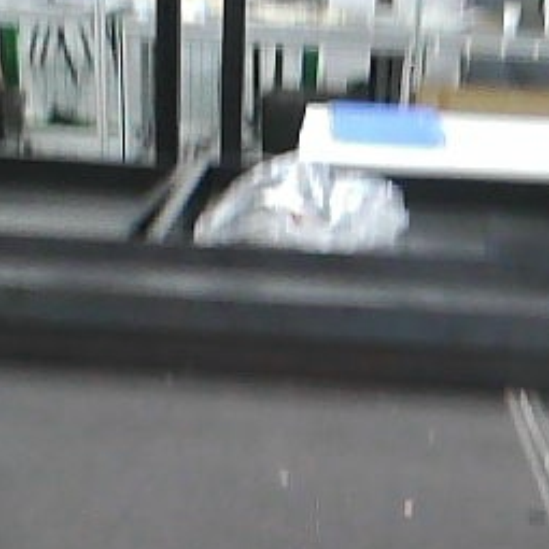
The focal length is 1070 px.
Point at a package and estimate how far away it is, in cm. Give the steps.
Location: (293, 205)
Opposite edges: (221, 197), (405, 210)
Apparent span = sqrt((405 - 221)^2 + (210 - 197)^2) = 184 px
Physical span ≈ 28.5 cm
Depth = focal length * physical span / apparent span = 1070 * 28.5 / 184 = 165.7 cm
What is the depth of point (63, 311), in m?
0.908
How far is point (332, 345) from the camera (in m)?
0.909
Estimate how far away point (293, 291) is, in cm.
113.0
